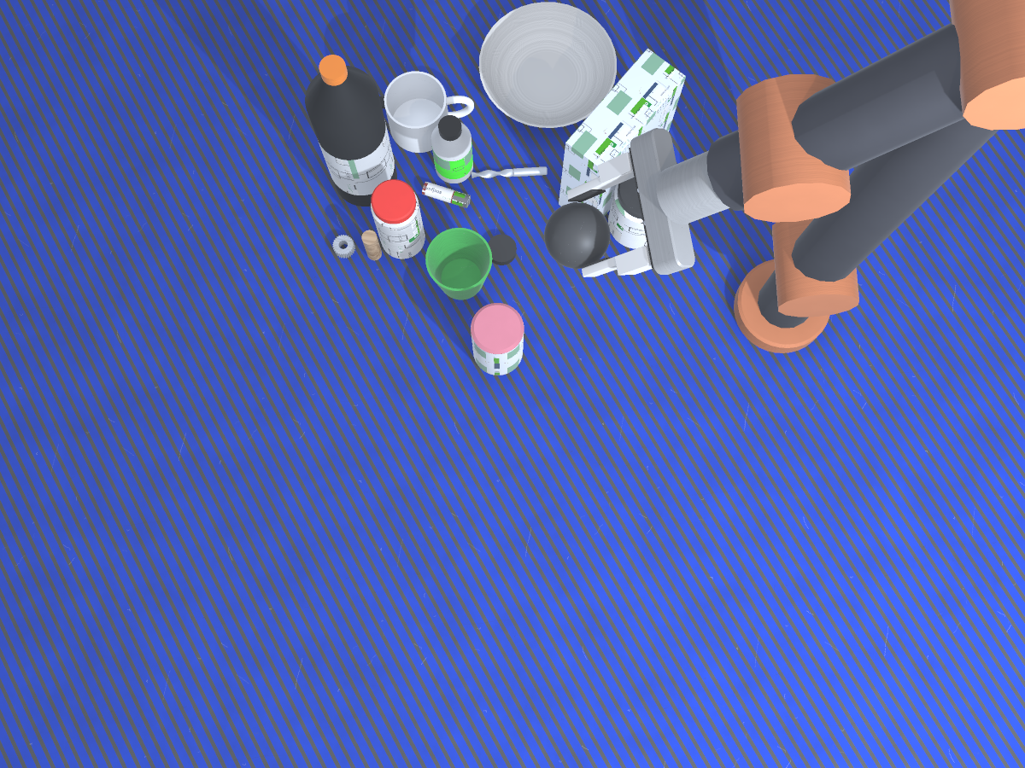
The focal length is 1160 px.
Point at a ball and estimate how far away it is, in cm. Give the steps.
Pixel: (576, 235)
Opposite edges: (547, 248), (607, 220)
Size in the image = √((607 - 547)² + (248 - 220)²) = 66 px
Physical size ≈ 7.1 cm
Depth = focal length × physical size / size in the image = 1160 × 7.1 / 66 = 124.8 cm
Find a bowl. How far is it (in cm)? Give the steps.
Pixel: (547, 64)
Opposite edges: (504, 113), (589, 15)
Size in the image = √((589 - 504)² + (113 - 15)²) = 130 px
Physical size ≈ 18.5 cm
Depth = focal length × physical size / size in the image = 1160 × 18.5 / 130 = 165.1 cm
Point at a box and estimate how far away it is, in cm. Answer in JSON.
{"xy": [621, 123], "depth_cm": 140.4}
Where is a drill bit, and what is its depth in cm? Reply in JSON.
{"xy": [512, 172], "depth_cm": 159.7}
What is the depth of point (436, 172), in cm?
160.2
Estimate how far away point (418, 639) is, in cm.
146.5
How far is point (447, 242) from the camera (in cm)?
152.4
